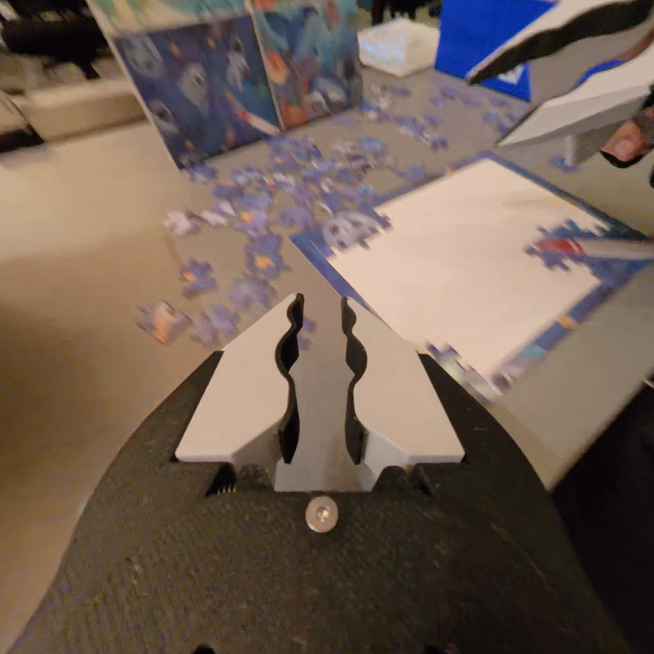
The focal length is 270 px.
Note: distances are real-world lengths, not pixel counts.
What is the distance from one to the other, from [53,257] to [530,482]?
0.36m

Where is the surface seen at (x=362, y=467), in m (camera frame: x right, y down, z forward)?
(0.022, 0.086, 0.168)

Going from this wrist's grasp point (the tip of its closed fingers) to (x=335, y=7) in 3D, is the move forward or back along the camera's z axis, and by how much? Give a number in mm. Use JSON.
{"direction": "forward", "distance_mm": 191}

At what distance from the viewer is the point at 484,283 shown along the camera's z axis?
243 mm

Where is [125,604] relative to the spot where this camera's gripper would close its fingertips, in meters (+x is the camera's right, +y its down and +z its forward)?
(-0.030, 0.055, -0.113)

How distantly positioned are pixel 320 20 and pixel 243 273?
35.1 centimetres

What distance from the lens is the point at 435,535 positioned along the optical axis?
0.05 metres

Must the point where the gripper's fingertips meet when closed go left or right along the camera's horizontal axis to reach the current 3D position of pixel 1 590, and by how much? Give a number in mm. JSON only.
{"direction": "left", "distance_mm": 162}

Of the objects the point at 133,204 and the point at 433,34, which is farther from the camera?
the point at 433,34

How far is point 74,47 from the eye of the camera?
4.526ft

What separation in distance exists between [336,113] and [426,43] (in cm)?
38.2

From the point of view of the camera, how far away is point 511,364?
0.669 ft

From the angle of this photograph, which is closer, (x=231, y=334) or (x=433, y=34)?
(x=231, y=334)

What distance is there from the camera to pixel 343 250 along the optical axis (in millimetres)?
263

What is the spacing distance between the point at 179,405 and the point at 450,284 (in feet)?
0.76

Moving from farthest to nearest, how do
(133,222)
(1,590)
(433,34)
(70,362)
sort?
(433,34)
(133,222)
(70,362)
(1,590)

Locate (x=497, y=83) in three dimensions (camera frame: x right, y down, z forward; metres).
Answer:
(0.281, -0.402, 0.453)

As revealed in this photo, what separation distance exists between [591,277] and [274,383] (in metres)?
0.31

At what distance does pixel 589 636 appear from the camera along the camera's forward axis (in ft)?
0.13

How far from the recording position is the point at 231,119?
0.33 metres

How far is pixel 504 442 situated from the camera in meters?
0.07

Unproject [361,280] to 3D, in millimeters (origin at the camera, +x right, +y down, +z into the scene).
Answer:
(30, -41, 244)

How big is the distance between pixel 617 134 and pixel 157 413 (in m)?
0.34

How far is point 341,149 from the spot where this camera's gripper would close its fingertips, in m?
0.30

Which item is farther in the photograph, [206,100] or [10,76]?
[10,76]

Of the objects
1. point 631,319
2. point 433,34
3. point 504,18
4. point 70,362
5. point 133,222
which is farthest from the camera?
point 433,34

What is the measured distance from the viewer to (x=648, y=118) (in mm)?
189
